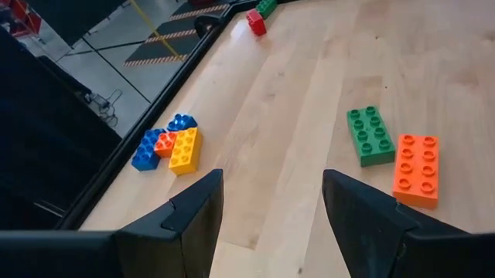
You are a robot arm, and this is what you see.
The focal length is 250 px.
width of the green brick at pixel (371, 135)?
Roughly 3.2cm
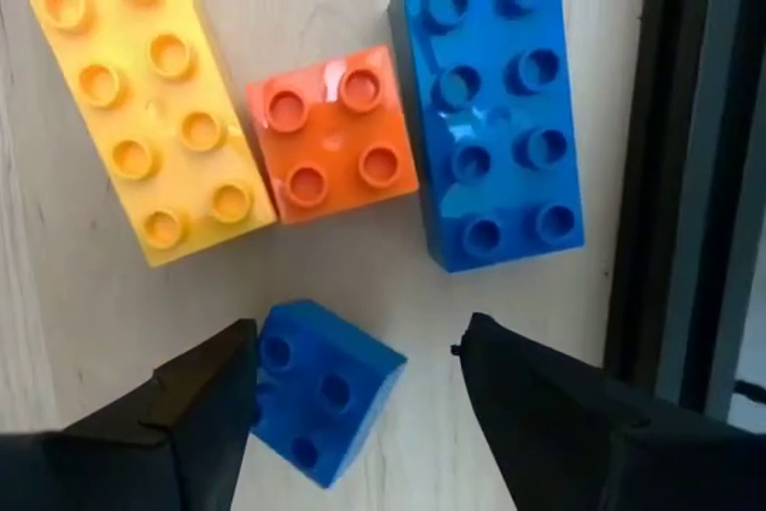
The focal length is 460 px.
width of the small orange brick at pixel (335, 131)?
Roughly 3.0cm
